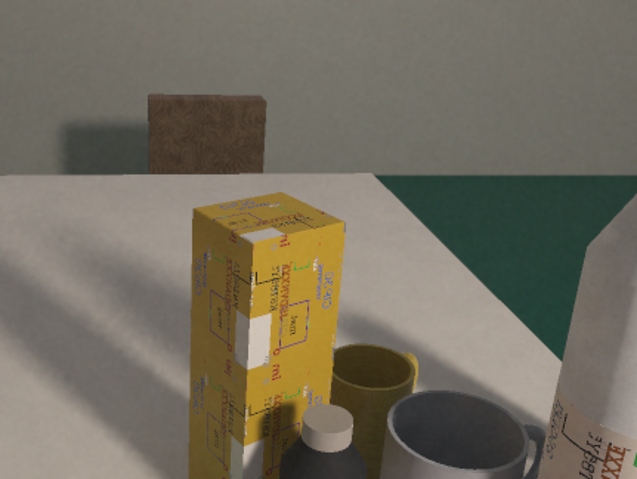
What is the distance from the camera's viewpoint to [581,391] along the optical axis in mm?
423

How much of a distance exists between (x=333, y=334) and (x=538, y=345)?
37.5 centimetres

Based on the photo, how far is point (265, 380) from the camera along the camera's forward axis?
0.491 m

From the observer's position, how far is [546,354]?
807 millimetres

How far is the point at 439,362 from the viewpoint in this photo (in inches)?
30.44

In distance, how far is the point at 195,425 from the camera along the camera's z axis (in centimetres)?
54.4

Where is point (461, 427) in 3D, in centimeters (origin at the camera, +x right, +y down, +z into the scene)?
(10.0, 13.2, 56.6)

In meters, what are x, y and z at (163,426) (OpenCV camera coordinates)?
(-0.125, 0.151, 0.641)

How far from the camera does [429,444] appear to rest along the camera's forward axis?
573 millimetres

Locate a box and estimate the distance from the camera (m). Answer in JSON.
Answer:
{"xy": [257, 346], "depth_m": 0.477}

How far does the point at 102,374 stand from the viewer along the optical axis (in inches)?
27.73

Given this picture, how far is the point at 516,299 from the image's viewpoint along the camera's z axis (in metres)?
2.740
